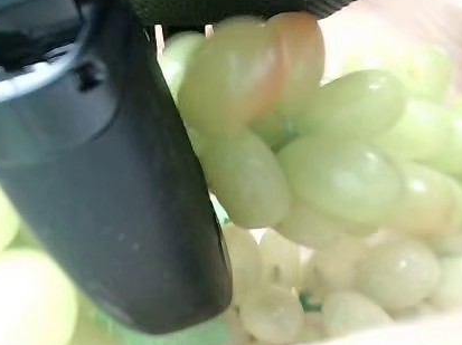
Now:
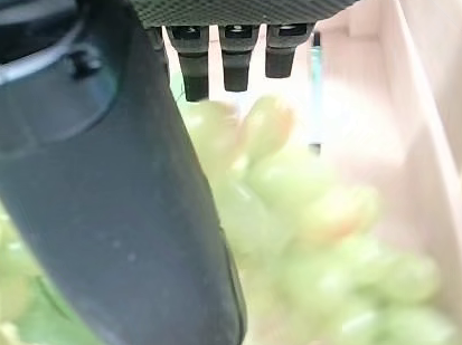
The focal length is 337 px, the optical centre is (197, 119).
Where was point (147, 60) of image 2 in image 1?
on the gripper
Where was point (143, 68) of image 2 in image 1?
on the gripper
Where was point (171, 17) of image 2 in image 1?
on the gripper
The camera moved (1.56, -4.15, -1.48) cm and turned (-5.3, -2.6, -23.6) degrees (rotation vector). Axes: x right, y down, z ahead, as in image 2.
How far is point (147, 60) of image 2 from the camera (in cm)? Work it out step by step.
Same point in image 1: it moves with the camera, so can't triangulate
Estimated depth ~ 6.1 cm
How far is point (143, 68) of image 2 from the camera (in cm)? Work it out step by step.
Same point in image 1: it moves with the camera, so can't triangulate
Estimated depth ~ 6.0 cm
